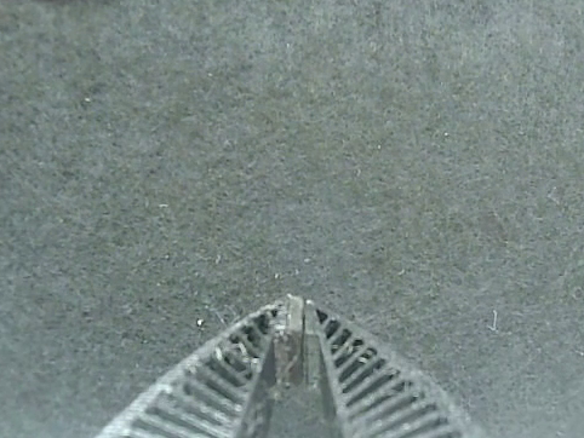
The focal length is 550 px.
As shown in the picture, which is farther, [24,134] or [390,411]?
[24,134]

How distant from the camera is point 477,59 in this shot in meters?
0.157

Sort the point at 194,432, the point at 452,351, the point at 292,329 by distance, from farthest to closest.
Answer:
the point at 452,351
the point at 292,329
the point at 194,432

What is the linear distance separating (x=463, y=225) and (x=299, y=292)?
5.0cm

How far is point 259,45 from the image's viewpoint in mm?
158

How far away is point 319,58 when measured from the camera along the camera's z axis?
6.21 inches

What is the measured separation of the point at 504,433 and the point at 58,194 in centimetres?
13.8

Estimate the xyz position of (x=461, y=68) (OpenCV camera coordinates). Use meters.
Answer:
(0.048, -0.043, 0.157)

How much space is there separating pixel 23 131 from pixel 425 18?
0.117 metres

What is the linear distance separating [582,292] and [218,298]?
0.334 feet

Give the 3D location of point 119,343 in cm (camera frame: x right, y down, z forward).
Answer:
(-4.6, 3.3, 14.9)

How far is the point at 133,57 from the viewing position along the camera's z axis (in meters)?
0.158

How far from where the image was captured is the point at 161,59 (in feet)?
0.519

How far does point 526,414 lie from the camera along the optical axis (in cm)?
14.8

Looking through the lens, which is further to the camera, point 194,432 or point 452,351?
point 452,351

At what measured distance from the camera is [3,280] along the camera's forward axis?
151mm

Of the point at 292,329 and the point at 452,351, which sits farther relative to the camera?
the point at 452,351

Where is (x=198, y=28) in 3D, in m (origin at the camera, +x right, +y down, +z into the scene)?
(-0.027, -0.054, 0.159)

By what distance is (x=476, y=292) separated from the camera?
0.152 metres

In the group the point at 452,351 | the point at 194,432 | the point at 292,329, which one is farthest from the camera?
the point at 452,351

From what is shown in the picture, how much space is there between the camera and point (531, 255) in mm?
153

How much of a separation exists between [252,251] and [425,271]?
1.91 inches

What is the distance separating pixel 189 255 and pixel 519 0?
11.9cm
